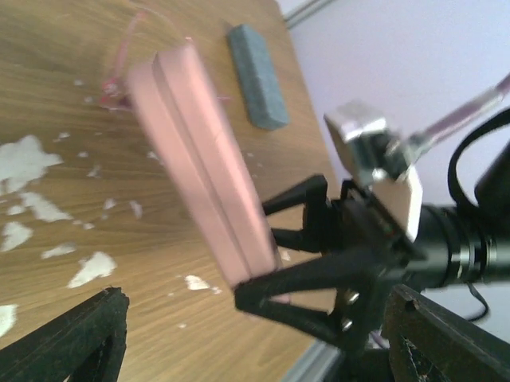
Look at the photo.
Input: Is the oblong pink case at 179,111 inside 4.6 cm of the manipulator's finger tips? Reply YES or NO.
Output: NO.
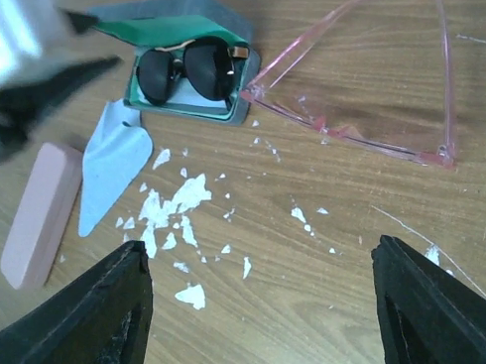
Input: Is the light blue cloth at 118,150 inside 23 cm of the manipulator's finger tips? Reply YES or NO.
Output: NO.
